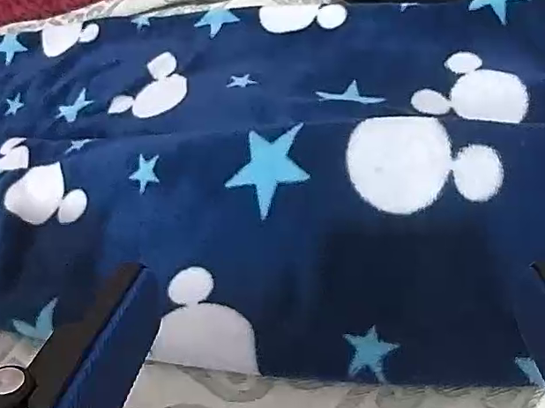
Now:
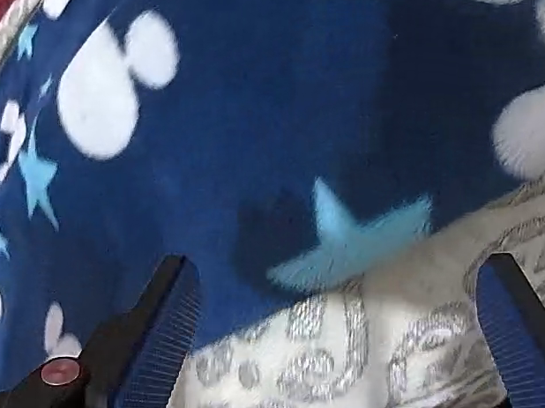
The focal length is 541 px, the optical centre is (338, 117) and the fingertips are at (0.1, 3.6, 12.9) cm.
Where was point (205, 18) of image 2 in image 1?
[528, 182]
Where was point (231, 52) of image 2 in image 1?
[534, 214]
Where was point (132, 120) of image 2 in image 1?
[424, 203]
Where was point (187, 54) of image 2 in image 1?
[500, 193]
